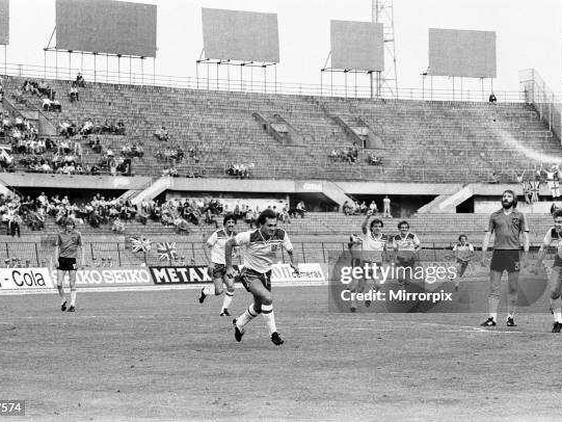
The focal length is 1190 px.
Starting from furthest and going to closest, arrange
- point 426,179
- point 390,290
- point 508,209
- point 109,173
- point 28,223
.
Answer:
point 426,179 > point 109,173 > point 28,223 > point 390,290 > point 508,209

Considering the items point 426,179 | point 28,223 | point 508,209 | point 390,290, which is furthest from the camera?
point 426,179

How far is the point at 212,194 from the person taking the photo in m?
67.2

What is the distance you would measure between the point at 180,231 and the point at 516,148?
3024 cm

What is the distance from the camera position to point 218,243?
1034 inches

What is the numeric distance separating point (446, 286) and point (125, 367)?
586 inches

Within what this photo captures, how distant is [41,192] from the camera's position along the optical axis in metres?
63.1

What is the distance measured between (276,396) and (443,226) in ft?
182

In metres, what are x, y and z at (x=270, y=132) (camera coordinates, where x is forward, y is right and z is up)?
(74.25, -0.65, 4.91)

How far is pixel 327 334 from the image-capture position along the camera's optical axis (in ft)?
63.1

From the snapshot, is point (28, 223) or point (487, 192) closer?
point (28, 223)

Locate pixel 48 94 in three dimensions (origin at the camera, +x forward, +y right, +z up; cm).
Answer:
(6908, -1356, 681)

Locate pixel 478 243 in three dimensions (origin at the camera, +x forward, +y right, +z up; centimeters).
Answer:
(6281, 1043, -173)

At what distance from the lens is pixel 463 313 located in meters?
25.3

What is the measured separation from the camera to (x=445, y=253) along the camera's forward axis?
39046 mm

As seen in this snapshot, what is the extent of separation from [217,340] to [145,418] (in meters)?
7.76

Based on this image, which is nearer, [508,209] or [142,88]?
[508,209]

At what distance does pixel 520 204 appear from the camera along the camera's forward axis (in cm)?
7212

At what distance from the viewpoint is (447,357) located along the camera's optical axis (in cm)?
1539

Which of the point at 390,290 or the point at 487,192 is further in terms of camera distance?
the point at 487,192

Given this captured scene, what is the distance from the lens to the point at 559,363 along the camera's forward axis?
47.8 feet

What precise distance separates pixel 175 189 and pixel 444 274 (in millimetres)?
37123

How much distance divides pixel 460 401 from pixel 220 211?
5058 centimetres
